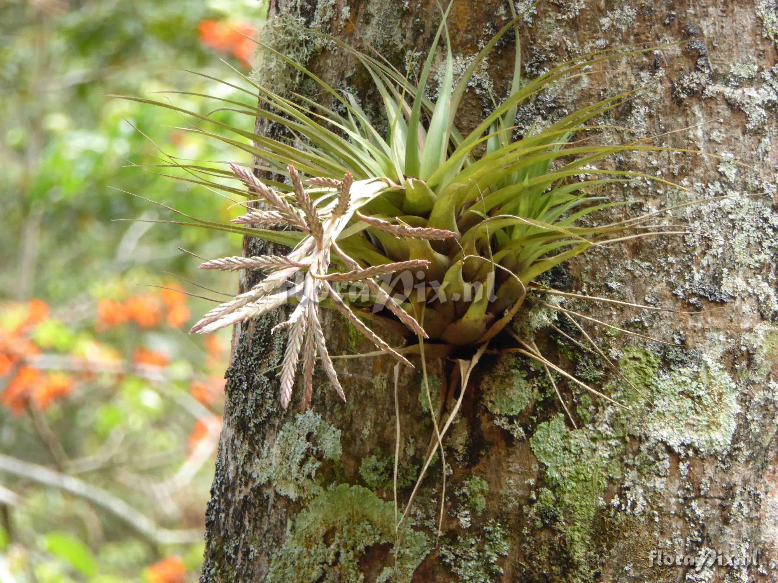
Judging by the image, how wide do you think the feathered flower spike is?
I'd estimate 14.6 cm.
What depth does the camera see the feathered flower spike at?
Approximately 50.8 cm.
